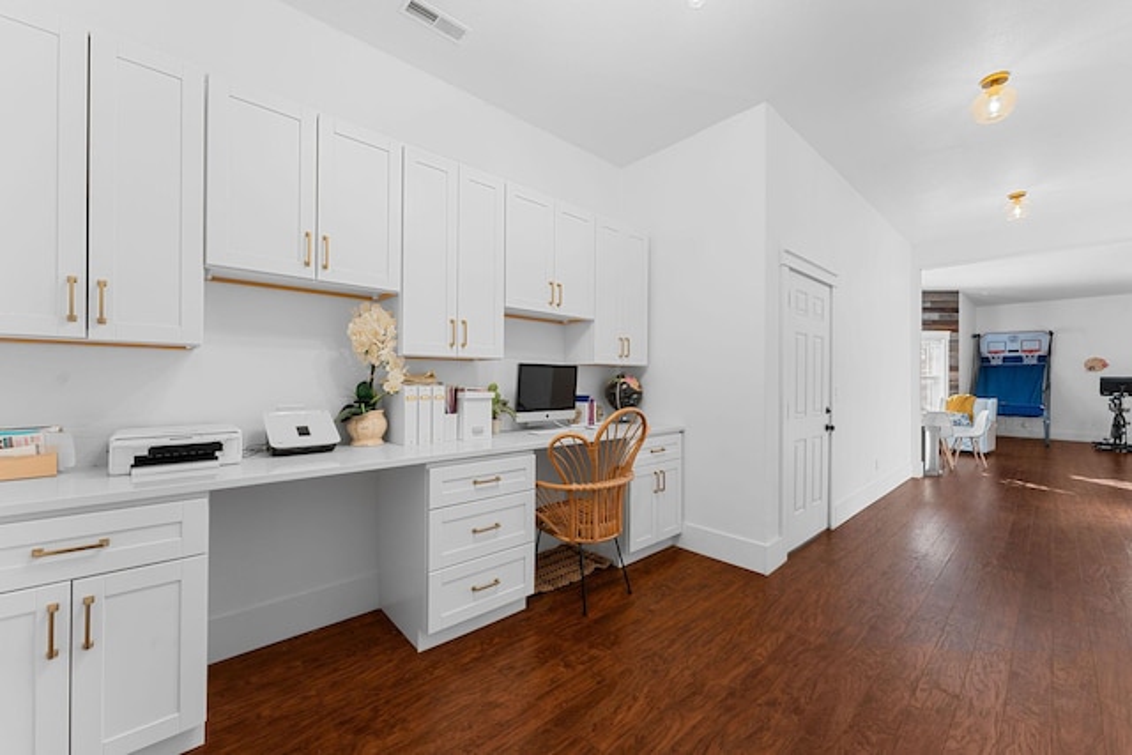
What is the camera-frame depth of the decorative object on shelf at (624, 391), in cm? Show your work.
Opposite edges: (604, 391), (643, 391)
Physical size across the line of sight ≈ 30.2 cm
Apparent size = 643 - 604 = 39 px
Focal length ≈ 470 px
Depth = focal length × physical size / apparent size = 470 × 30.2 / 39 = 363.9 cm
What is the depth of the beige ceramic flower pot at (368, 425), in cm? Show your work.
Opposite edges: (344, 425), (387, 425)
Physical size across the line of sight ≈ 21.4 cm
Apparent size = 387 - 344 = 43 px
Depth = focal length × physical size / apparent size = 470 × 21.4 / 43 = 233.9 cm
